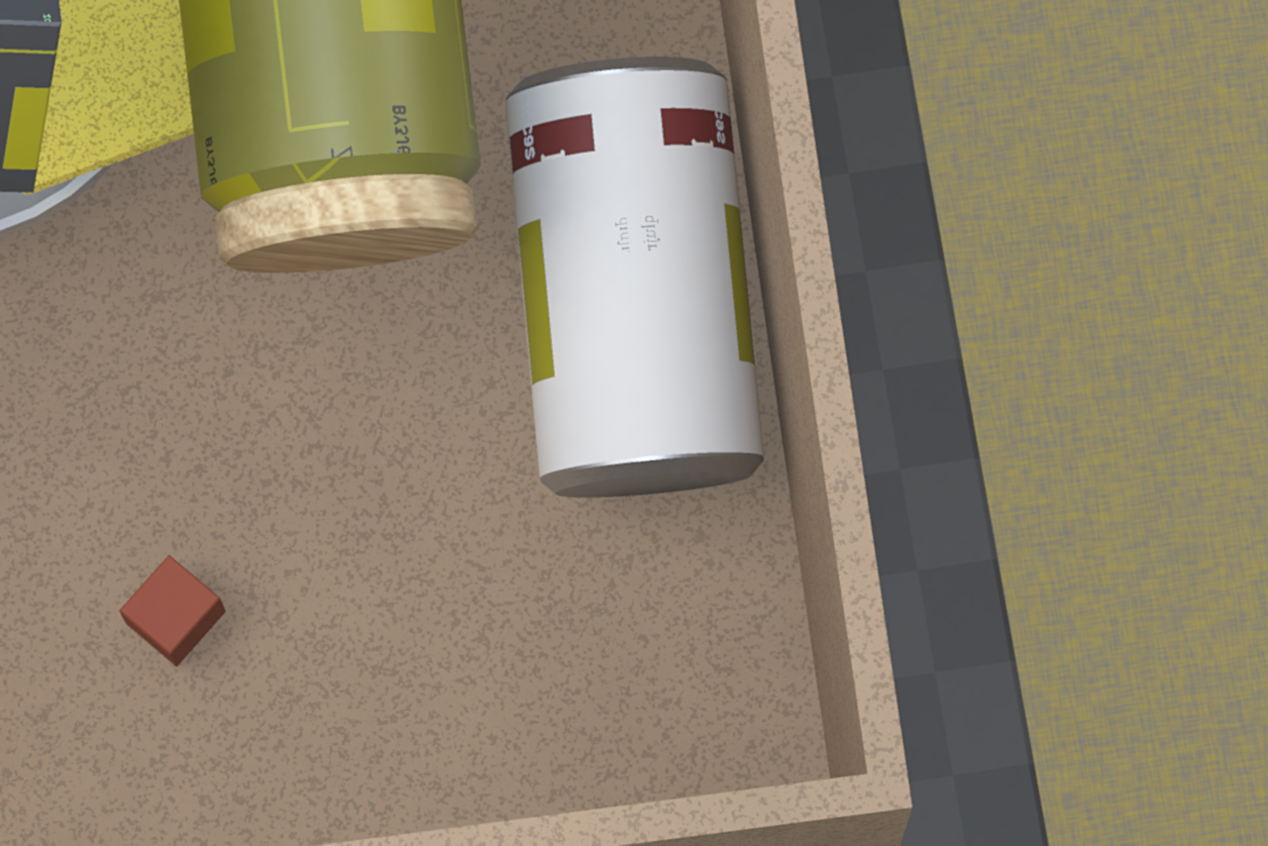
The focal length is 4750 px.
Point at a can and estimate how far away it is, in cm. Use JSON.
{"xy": [633, 277], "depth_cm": 136.9}
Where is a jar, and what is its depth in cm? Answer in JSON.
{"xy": [332, 130], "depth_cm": 130.8}
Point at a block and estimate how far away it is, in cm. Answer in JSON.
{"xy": [172, 610], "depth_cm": 139.8}
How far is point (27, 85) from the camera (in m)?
1.240
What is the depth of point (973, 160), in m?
2.377
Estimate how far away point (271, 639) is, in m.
1.417
